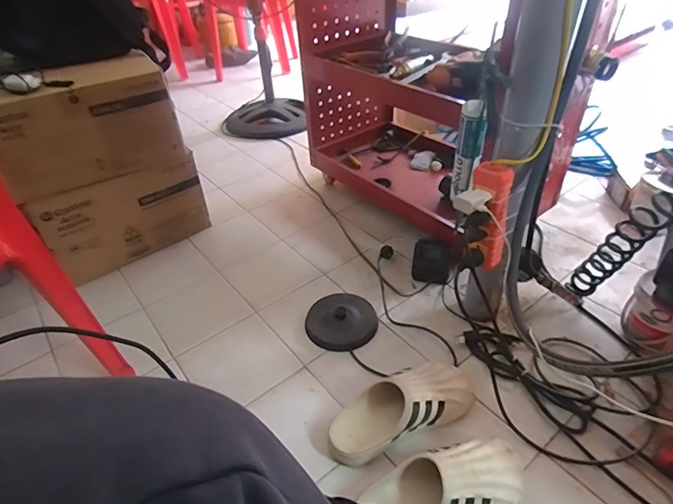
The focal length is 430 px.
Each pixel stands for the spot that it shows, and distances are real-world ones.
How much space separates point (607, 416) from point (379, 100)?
1.088 m

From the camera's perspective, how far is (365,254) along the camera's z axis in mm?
1126

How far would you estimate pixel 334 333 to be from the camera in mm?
910

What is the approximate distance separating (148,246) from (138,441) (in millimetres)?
1070

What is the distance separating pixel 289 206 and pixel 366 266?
1.181ft

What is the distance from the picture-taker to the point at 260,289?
1040mm

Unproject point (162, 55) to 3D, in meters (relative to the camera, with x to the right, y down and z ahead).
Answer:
(-0.442, -0.498, 1.093)

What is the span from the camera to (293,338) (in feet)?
2.981

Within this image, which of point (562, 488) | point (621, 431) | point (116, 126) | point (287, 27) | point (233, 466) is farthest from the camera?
point (287, 27)

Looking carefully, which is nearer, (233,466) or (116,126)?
(233,466)

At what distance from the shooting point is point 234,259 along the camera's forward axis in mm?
1129

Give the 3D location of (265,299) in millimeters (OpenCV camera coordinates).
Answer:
(-169, 112, 1015)

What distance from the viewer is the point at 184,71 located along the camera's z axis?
7.490 feet

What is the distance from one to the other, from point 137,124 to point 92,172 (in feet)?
0.469

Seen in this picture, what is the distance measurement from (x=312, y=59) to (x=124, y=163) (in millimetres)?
579

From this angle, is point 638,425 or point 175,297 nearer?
point 638,425

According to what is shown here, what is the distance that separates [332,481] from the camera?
698 millimetres

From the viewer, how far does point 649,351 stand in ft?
2.752

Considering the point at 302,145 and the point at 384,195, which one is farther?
the point at 302,145

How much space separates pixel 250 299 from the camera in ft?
3.336

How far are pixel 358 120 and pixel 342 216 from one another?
381 mm

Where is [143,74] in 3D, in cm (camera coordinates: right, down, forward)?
(-40.8, -37.5, 91.1)

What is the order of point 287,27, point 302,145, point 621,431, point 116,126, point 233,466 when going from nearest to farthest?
point 233,466 → point 621,431 → point 116,126 → point 302,145 → point 287,27
